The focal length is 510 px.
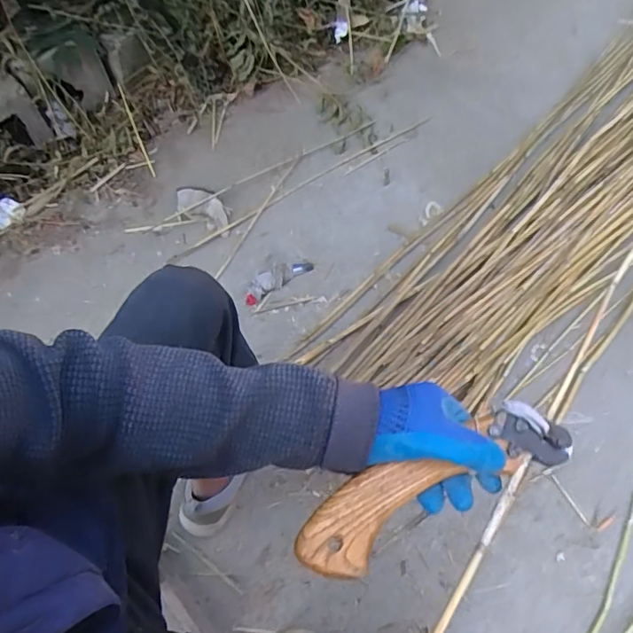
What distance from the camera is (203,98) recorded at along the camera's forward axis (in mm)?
1331

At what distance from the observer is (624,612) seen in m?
0.781

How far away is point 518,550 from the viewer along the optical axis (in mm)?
826

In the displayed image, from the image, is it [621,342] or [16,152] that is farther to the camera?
[16,152]

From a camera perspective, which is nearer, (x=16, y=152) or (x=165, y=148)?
(x=16, y=152)

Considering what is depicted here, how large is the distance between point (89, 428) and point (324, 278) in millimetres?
793

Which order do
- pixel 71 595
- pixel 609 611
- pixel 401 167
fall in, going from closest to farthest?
pixel 71 595, pixel 609 611, pixel 401 167

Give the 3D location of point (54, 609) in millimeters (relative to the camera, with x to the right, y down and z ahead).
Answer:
(-129, 145, 252)

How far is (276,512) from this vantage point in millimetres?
867

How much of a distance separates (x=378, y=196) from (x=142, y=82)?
69.3 cm

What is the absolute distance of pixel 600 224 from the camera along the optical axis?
1067 millimetres

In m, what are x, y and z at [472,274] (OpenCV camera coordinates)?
(0.304, -0.082, 0.991)

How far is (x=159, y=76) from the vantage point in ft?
4.248

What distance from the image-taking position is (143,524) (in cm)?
50.3

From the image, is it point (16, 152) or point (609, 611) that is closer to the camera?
point (609, 611)

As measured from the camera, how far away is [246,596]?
0.807 metres

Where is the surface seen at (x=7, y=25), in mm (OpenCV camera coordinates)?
(-685, -645, 1131)

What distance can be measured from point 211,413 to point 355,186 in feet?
3.119

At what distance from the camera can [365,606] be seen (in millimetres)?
802

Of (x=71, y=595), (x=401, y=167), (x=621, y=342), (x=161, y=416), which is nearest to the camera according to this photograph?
(x=71, y=595)

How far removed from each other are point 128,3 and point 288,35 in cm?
40.7

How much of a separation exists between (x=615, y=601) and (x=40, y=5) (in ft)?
5.255

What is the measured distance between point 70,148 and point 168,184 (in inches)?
10.23
